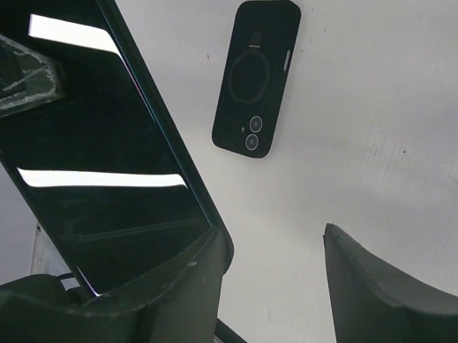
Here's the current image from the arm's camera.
**Question:** Need the phone located at [266, 25]'s length. No need to be exact. Reply in plain English.
**Answer:** Probably 147 mm.

**Question:** Quick one: depth of the phone located at [266, 25]? No need to be exact. Reply in plain English.
**Answer:** Around 326 mm.

